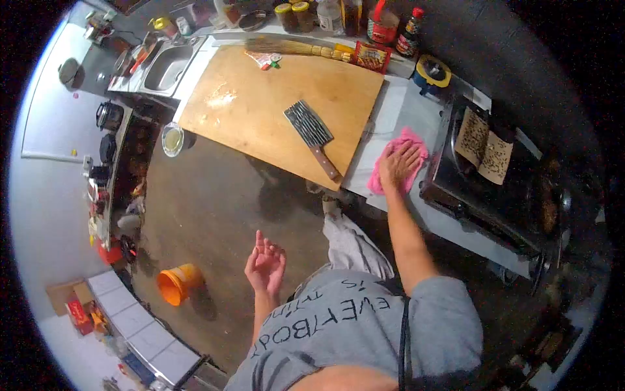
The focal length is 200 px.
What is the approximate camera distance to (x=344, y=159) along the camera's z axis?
60.0 cm

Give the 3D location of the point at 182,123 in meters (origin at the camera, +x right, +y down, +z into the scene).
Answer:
(-0.600, -0.329, 0.724)

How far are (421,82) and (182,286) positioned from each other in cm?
197.5

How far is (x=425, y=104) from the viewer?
0.563 meters

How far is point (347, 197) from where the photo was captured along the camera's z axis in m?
1.234

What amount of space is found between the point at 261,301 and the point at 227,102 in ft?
2.288

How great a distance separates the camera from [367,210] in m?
1.169

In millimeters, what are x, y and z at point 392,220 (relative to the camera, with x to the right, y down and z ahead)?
(187, 61, 460)

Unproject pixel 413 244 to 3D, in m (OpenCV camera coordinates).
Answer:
(0.204, 0.100, 0.371)

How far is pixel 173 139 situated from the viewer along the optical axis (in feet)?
2.472

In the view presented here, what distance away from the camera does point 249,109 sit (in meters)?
0.656

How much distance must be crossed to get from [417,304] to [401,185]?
0.430 metres

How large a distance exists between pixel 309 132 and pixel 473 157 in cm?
50.9

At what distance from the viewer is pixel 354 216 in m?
1.198

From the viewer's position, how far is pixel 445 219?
0.541m

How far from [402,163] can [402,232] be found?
9.52 inches

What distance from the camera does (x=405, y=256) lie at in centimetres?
36.2

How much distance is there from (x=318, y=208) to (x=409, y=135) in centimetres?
80.6
